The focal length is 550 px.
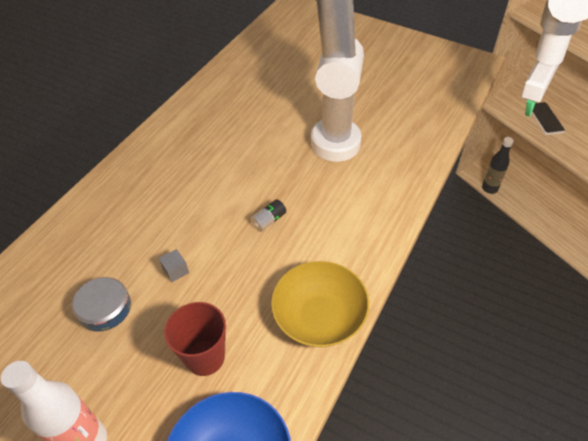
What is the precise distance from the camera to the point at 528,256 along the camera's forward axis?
1738mm

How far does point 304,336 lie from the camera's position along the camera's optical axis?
862 millimetres

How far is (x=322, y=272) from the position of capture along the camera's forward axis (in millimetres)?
917

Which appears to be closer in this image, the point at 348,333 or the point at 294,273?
the point at 348,333

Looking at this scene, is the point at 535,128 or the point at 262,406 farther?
the point at 535,128

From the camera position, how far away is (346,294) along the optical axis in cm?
90.5

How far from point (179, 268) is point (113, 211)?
209 mm

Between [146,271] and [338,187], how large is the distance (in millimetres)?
389

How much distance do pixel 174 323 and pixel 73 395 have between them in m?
0.17

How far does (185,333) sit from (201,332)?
3.0 cm

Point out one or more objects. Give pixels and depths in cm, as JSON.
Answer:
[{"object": "can", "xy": [101, 304], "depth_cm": 88.0}, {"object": "cube", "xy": [174, 265], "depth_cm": 92.4}, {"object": "battery", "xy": [268, 215], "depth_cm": 99.1}, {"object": "bowl", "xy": [320, 304], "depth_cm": 90.6}]

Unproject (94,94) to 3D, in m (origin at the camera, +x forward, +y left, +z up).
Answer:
(2.275, 0.807, 0.508)

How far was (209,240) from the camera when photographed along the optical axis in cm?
99.8

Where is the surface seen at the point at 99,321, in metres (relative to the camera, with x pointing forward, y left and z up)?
(0.864, 0.299, -0.155)

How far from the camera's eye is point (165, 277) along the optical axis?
950 millimetres

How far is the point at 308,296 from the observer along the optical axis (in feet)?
3.00

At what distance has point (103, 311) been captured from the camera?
2.858ft

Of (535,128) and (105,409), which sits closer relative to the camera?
(105,409)
